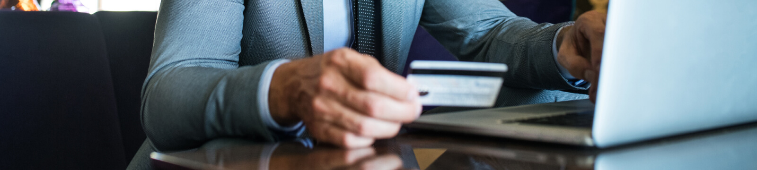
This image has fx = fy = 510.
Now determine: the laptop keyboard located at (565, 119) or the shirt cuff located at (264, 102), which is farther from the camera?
The laptop keyboard
